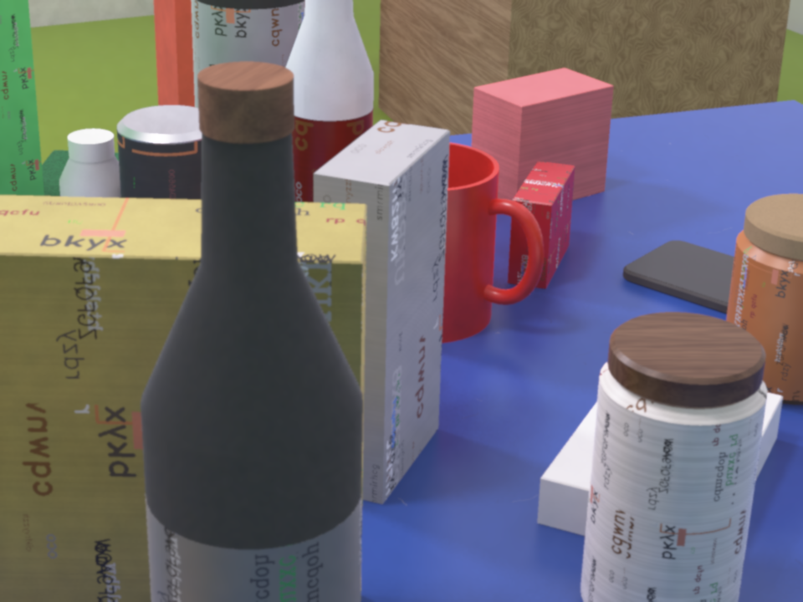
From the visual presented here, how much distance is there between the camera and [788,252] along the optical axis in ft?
2.88

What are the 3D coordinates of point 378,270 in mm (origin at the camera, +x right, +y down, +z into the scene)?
(-11, -15, 754)

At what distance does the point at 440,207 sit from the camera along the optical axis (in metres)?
0.81

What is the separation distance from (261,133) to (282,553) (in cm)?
14.1

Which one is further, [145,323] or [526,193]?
[526,193]

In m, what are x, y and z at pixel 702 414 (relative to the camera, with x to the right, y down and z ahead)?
(0.127, 0.048, 0.654)

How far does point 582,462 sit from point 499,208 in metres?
0.22

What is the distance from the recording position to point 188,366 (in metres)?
0.50

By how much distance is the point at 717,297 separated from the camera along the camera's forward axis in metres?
1.03

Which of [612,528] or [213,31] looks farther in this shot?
[213,31]

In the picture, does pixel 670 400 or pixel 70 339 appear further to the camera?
pixel 670 400

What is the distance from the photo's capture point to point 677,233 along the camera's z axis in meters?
1.15

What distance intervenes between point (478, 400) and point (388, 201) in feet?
0.70

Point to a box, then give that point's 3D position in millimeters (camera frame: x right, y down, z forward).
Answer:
(397,287), at (-2, -7, 771)

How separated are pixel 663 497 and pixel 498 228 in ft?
1.66

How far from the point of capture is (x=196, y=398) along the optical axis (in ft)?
1.64

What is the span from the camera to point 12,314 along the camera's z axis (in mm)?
608

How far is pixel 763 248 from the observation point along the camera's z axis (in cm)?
89.0
